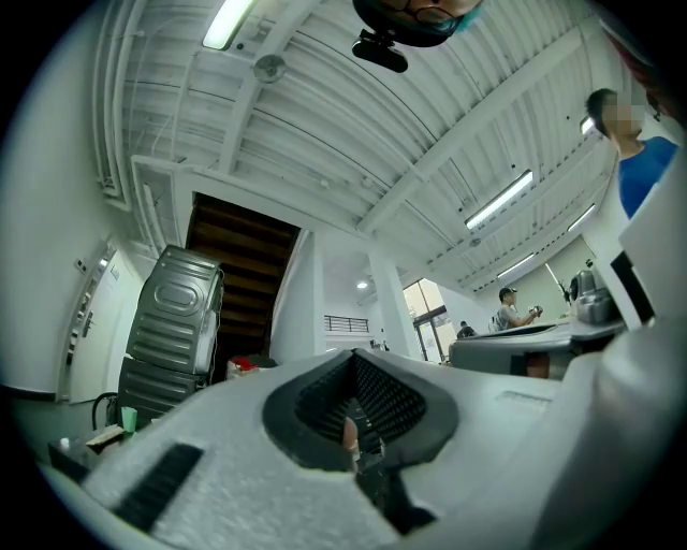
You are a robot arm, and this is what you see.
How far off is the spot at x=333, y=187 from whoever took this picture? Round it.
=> 168 cm from the camera.
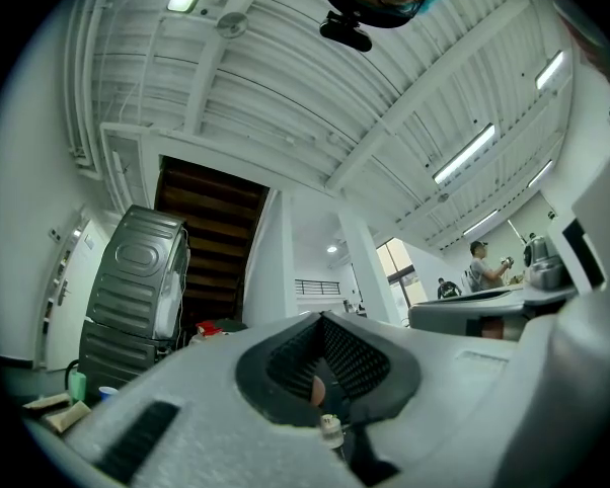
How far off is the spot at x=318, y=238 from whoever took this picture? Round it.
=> 674 cm from the camera.
